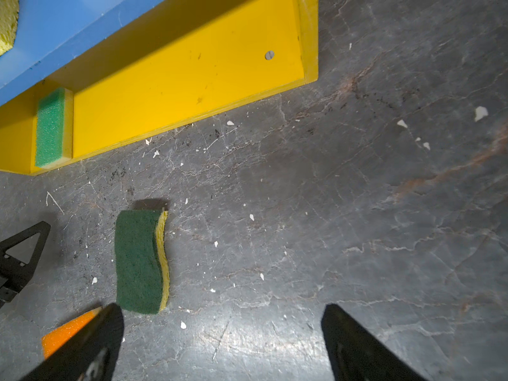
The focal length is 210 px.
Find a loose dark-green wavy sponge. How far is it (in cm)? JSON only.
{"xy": [137, 261], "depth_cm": 25.3}
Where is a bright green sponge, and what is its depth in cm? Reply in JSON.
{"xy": [49, 127], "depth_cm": 34.8}
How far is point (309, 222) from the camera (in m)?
0.204
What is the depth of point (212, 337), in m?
0.231
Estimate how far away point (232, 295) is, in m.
0.228
